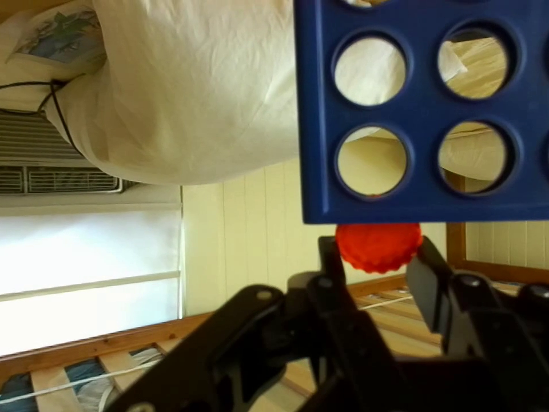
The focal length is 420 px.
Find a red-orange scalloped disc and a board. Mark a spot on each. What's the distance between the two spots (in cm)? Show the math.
Red-orange scalloped disc: pixel (378, 248), depth ≈ 15.5 cm
Board: pixel (422, 109), depth ≈ 14.3 cm
Offset in the image plane ≈ 5.0 cm
Depth offset = 15.5 - 14.3 = 1.2 cm
Straight-line distance = √(offset in the image plane² + depth offset²) = √(5.0² + 1.2²) = 5.1 cm
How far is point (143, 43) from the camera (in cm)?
37.7
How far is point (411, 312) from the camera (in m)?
1.386
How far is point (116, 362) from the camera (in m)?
1.057
